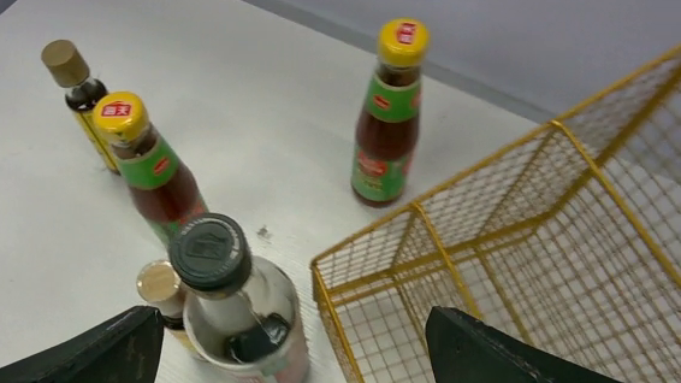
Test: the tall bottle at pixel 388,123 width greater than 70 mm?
Nope.
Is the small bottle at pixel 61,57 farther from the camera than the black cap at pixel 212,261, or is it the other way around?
The small bottle.
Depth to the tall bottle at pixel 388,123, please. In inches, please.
14.0 in.
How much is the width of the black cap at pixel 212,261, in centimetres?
3.4 cm.
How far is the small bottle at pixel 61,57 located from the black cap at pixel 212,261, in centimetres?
28.3 cm.
